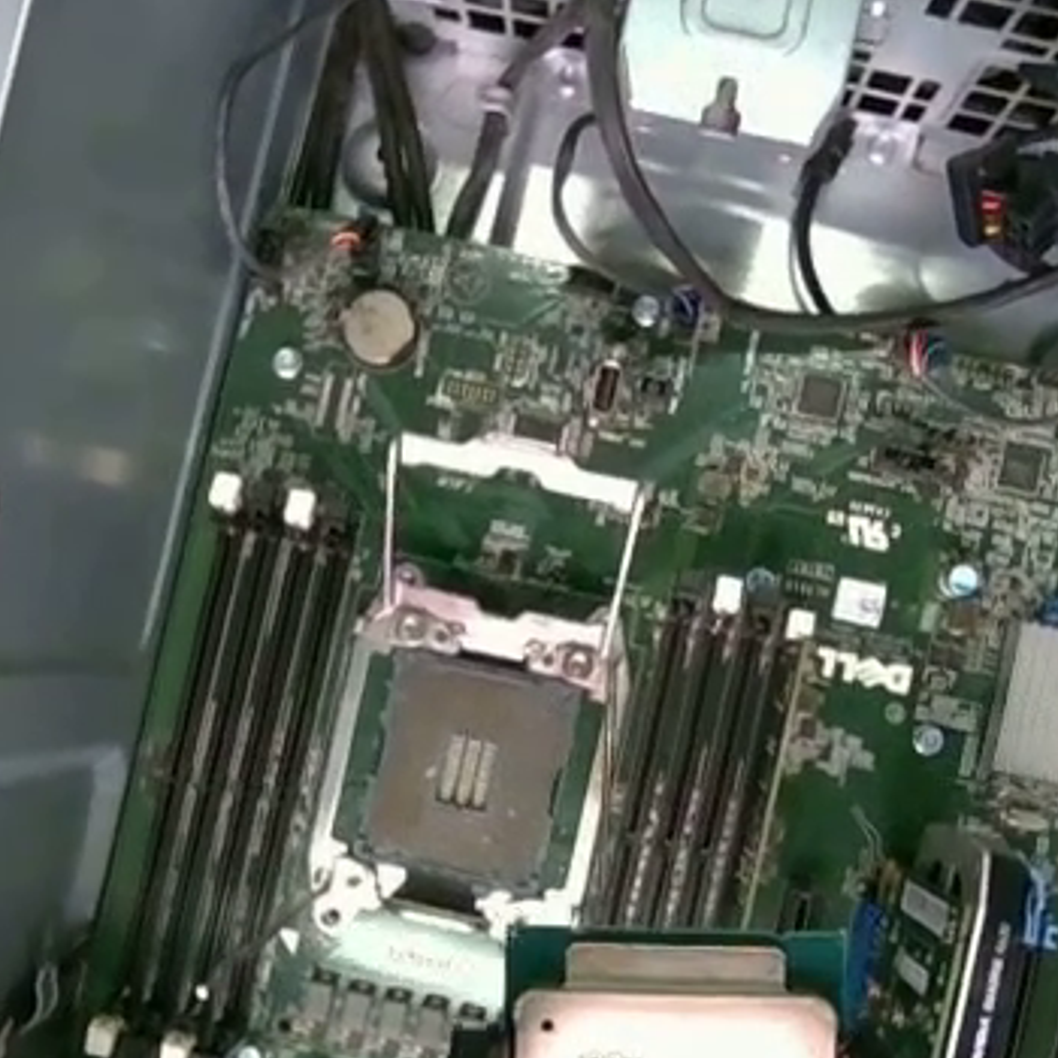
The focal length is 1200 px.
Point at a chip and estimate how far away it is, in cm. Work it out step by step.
Pixel: (473, 733)
Endpoints: (447, 875), (490, 670)
Size in pixels = √((490 − 447)² + (875 − 670)²) = 209 px
Physical size ≈ 5.6 cm
Depth = focal length × physical size / size in pixels = 1200 × 5.6 / 209 = 32.2 cm
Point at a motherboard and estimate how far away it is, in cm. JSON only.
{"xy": [603, 609], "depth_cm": 32.7}
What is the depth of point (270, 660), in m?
0.326
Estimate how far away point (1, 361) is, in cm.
22.0
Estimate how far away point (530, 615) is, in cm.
31.5
